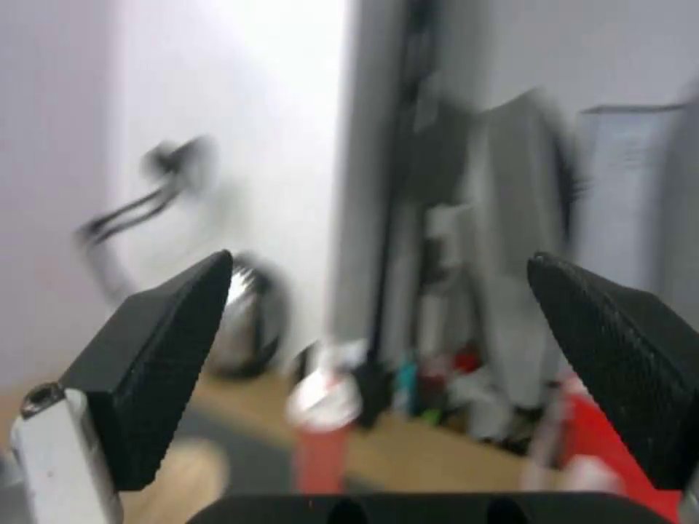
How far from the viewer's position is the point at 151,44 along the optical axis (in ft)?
3.613

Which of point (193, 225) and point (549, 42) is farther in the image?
point (549, 42)

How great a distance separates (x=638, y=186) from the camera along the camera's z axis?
2.215 metres

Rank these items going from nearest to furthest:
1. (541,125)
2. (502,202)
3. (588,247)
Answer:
(541,125)
(502,202)
(588,247)

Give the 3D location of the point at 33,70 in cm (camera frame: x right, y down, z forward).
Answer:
(-90.2, -40.3, 98.3)

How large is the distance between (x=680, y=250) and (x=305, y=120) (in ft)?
3.044

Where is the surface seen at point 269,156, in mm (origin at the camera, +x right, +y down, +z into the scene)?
(-225, -213, 963)

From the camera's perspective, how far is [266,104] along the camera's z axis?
954 millimetres

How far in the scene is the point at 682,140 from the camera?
803mm

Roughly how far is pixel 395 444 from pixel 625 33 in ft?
9.087

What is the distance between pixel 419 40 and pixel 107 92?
1.001 m

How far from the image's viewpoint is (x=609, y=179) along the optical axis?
7.402 feet

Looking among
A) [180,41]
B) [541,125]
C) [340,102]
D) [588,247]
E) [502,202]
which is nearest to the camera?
[340,102]

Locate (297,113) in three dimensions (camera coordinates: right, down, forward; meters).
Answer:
(-0.143, -0.289, 0.920)

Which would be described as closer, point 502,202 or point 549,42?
point 502,202

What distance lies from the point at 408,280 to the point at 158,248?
35.72 inches

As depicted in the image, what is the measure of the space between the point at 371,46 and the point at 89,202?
99.0cm

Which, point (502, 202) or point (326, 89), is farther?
point (502, 202)

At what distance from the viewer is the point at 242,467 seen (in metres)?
0.636

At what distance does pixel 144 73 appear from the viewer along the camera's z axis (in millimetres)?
1121

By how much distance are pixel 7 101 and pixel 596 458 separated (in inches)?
55.19

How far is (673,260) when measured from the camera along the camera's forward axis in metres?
0.827

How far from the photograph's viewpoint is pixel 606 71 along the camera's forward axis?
7.893 ft
